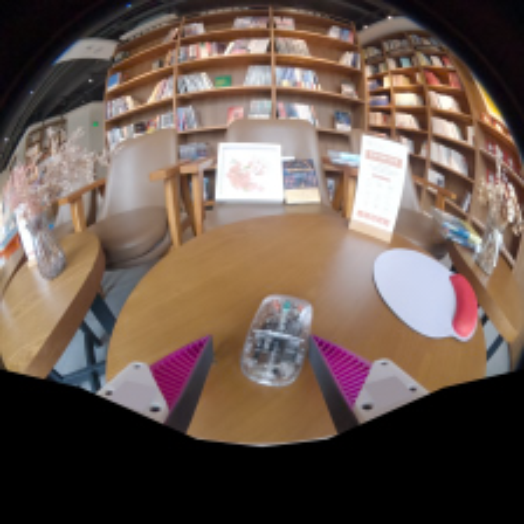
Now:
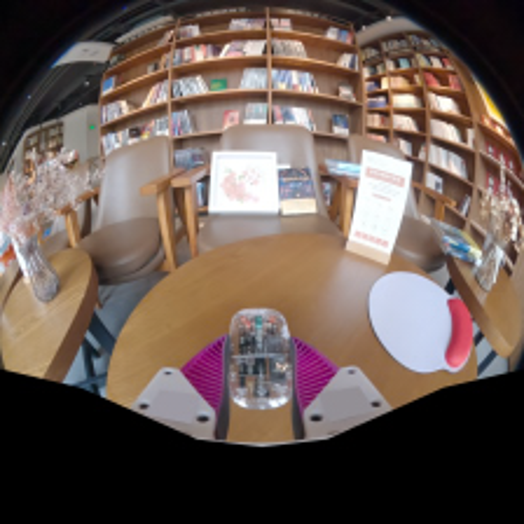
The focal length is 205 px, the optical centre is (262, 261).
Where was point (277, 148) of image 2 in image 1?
[281, 141]
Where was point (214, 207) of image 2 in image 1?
[220, 195]
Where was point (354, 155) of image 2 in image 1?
[356, 147]
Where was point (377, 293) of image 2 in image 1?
[381, 264]
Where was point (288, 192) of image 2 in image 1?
[293, 183]
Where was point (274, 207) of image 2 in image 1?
[279, 196]
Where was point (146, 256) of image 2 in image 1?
[152, 241]
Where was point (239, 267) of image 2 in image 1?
[247, 240]
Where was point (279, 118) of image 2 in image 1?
[283, 113]
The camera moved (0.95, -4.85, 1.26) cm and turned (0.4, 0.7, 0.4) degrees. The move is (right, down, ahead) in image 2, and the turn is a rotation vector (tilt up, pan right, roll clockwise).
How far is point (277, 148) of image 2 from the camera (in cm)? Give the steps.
Same point in image 1: (281, 141)
Lens distortion: too large to triangulate
Depth by eye ~ 87.2 cm
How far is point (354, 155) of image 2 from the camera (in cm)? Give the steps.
Same point in image 1: (356, 147)
Lens distortion: too large to triangulate
Depth by eye ~ 85.6 cm
